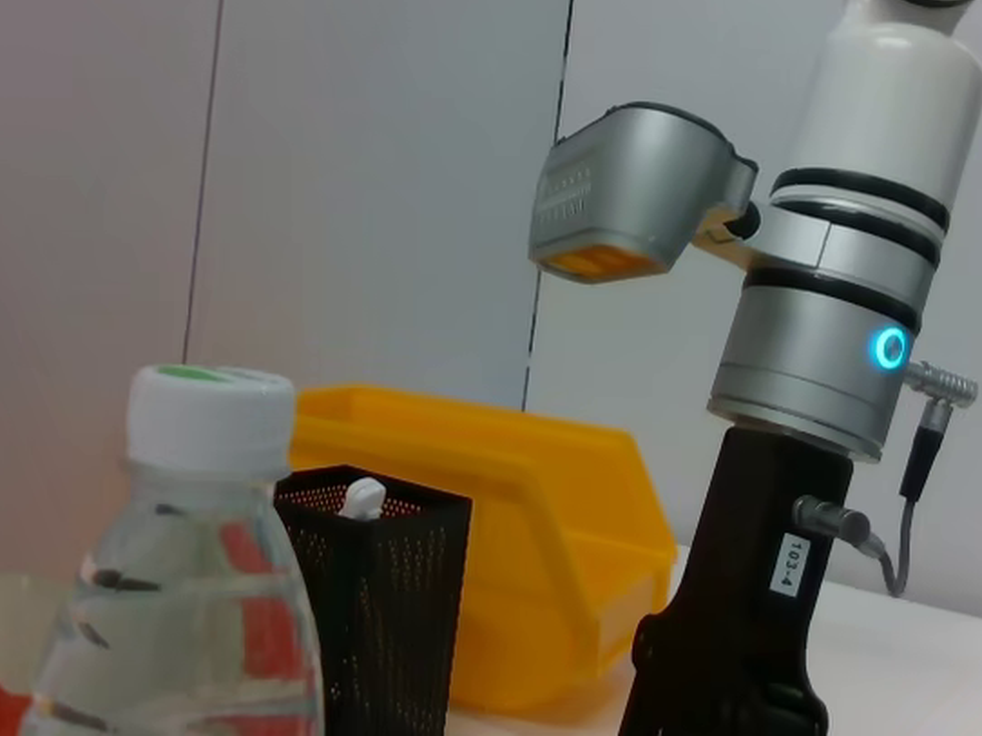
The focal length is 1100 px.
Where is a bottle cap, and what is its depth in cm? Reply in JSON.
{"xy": [200, 419], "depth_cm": 21.5}
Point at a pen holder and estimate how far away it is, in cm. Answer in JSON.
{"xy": [385, 577], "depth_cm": 41.0}
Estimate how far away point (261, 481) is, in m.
0.23
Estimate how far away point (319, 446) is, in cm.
53.6
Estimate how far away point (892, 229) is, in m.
0.38
